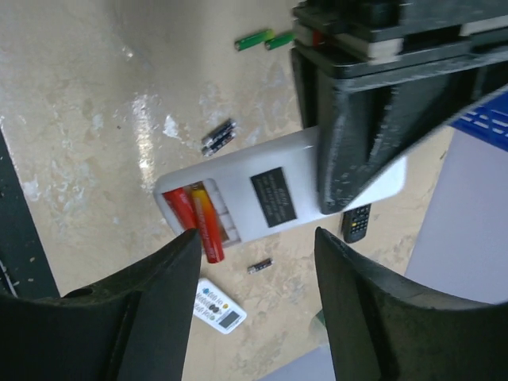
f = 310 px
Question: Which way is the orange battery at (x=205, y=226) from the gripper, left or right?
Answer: Pretty sure it's left.

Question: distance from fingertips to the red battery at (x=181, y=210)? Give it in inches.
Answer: About 1.7 inches straight-line.

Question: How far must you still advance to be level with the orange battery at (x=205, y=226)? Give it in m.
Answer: 0.012 metres or so.

